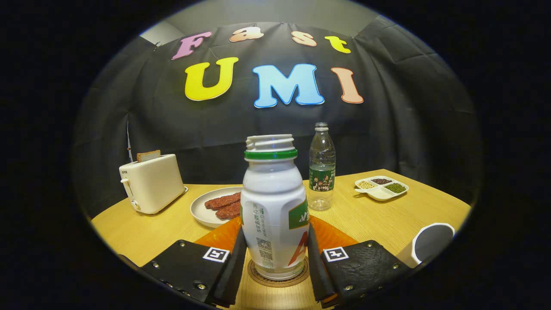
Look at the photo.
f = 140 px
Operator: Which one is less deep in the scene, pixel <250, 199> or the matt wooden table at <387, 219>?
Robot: Pixel <250, 199>, I think.
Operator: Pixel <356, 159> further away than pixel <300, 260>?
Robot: Yep
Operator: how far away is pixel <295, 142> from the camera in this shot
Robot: Its depth is about 65.4 cm.
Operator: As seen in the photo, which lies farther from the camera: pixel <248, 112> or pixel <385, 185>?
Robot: Pixel <248, 112> is further.
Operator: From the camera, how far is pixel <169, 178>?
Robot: Looks like 32.9 cm.
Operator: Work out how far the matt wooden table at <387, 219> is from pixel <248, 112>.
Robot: They're about 67.6 cm apart.
